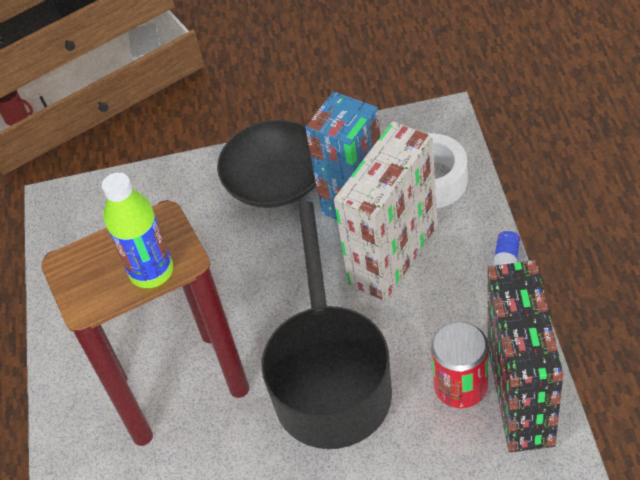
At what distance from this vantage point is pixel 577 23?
3100mm

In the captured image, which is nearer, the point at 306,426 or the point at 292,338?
the point at 306,426

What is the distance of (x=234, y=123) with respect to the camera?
3025 millimetres

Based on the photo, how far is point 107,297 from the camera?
132.7 cm

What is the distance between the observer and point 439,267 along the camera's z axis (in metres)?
1.660

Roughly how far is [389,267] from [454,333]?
174 mm

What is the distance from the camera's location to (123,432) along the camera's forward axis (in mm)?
1556

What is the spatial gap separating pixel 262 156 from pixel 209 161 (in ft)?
0.294

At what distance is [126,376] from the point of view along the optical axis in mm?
1604

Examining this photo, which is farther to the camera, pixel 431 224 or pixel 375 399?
pixel 431 224

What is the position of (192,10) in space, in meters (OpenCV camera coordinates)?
(-0.378, -0.681, 3.322)

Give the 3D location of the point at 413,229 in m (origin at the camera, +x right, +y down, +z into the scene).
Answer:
(0.135, -0.015, 1.620)

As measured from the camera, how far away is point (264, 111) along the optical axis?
3038 millimetres

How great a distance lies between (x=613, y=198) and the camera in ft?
8.938

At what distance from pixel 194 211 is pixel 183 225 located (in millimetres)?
403

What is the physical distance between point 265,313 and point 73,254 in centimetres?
36.4

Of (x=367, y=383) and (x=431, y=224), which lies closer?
(x=367, y=383)
